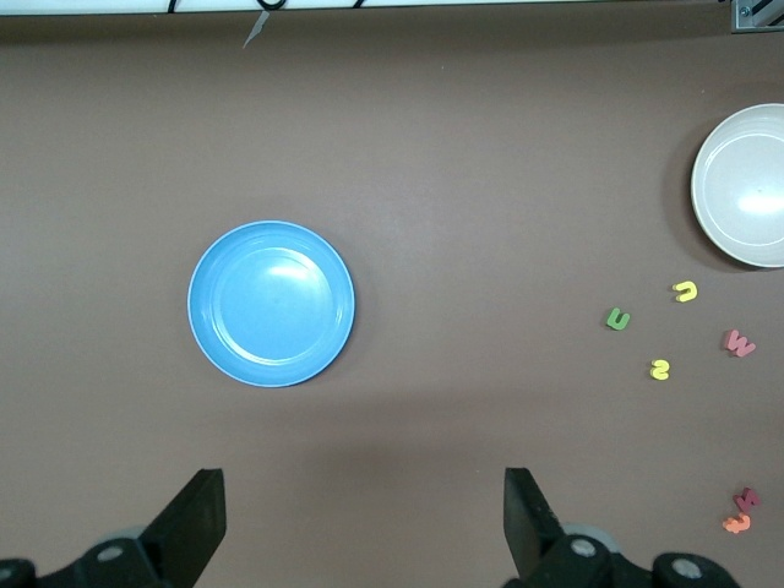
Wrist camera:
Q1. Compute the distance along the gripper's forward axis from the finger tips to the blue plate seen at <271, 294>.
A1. 417 millimeters

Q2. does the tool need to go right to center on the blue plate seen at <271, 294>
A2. no

